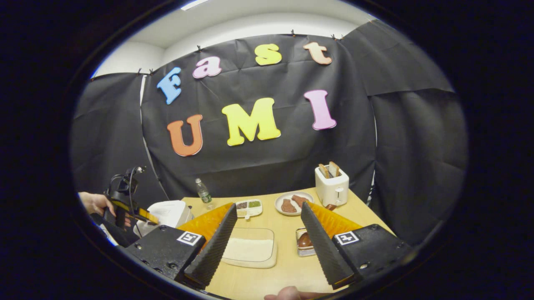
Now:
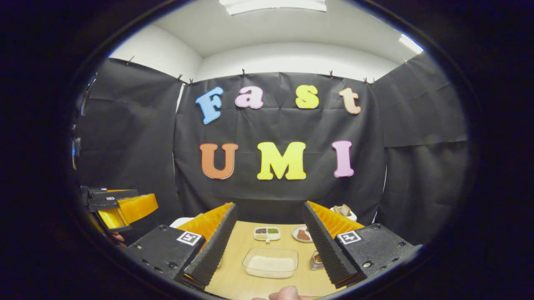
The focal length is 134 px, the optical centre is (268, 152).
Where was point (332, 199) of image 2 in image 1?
[316, 158]
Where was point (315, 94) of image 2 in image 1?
[276, 50]
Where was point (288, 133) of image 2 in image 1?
[253, 91]
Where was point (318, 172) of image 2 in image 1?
[293, 127]
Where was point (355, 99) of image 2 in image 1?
[323, 51]
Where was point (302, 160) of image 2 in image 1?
[272, 116]
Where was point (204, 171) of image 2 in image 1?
[176, 150]
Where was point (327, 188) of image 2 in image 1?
[309, 145]
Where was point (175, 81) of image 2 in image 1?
[136, 75]
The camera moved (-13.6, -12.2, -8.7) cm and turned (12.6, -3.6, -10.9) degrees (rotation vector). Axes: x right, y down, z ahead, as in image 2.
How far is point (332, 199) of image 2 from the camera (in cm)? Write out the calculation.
Same point in image 1: (316, 158)
Lens distortion: too large to triangulate
Depth by eye: about 89.4 cm
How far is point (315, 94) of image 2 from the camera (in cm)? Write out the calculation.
Same point in image 1: (276, 50)
Lens distortion: too large to triangulate
Depth by eye: about 101.2 cm
